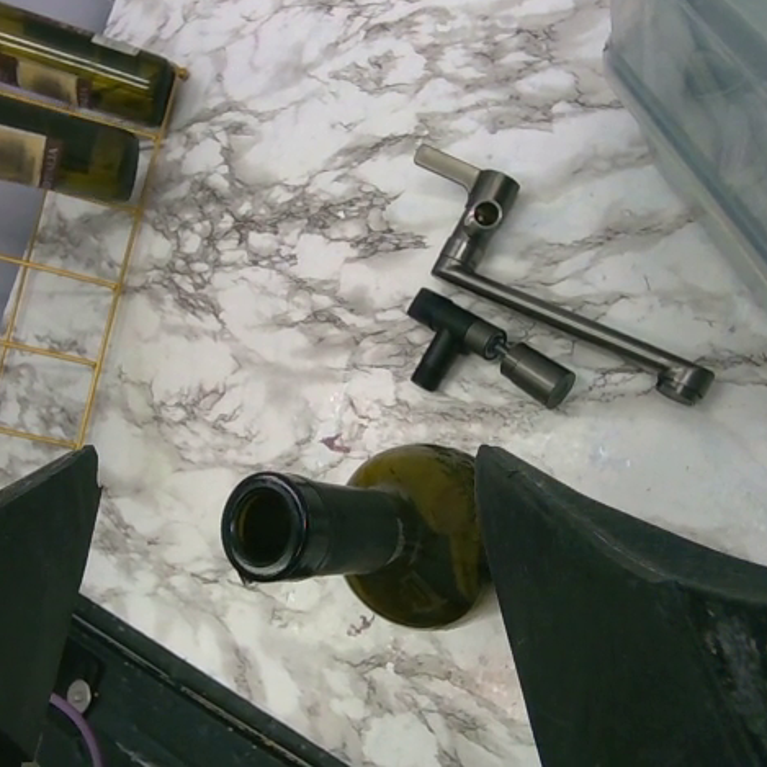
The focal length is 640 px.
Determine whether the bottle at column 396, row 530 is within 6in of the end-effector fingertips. Yes
